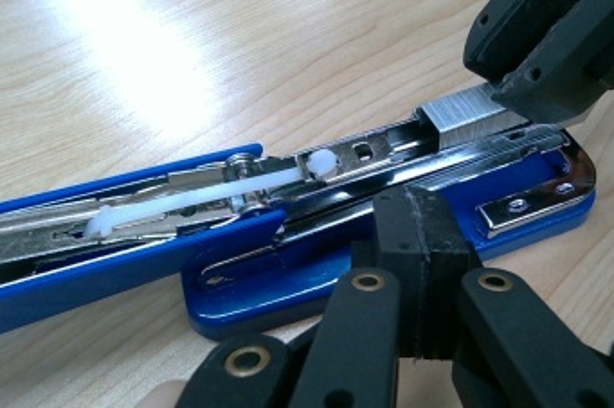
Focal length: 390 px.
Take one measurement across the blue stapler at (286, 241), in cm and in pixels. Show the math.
Actual span ≈ 4.3 cm
Edge pixels: (266, 158), (305, 315)
Apparent span = √((305 - 266)² + (315 - 158)²) = 162 px
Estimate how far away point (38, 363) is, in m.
0.100
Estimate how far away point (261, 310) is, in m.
0.101
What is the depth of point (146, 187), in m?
0.094
